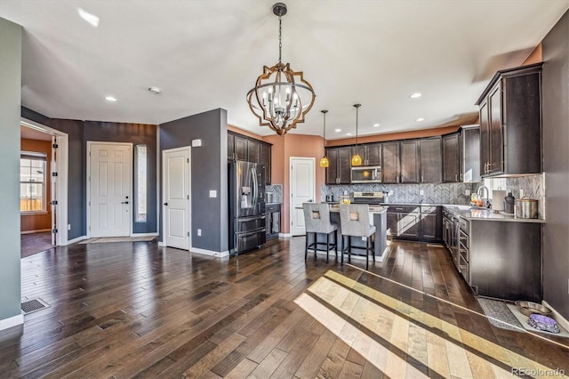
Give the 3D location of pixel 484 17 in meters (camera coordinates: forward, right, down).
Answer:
(2.21, 1.77, -1.53)

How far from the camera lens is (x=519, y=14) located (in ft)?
7.18

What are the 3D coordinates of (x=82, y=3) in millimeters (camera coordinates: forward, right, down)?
(2027, -1644, -1514)

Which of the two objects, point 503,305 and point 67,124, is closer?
point 503,305

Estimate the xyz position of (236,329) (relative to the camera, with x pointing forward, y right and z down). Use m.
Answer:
(2.20, -0.43, 1.24)

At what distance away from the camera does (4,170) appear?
2.23 meters

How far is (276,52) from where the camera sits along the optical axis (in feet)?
9.02

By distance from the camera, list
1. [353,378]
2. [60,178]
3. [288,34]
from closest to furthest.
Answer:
[353,378]
[288,34]
[60,178]

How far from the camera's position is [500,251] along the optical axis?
9.03 ft

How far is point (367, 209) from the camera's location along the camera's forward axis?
3855mm

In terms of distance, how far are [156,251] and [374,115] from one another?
5.20 meters

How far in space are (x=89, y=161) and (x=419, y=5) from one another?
23.1 feet

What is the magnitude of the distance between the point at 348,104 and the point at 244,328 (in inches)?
152

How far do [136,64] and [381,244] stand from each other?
457 cm

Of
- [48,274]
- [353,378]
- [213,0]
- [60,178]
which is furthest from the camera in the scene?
[60,178]

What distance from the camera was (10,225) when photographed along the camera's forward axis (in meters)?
2.28

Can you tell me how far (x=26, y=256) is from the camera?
4.53 metres

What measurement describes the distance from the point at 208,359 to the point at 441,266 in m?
3.77

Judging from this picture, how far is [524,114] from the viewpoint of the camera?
265 centimetres

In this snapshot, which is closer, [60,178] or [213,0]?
[213,0]

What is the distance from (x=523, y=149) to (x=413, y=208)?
3301 mm

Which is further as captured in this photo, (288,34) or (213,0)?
(288,34)

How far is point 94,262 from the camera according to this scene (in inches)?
164
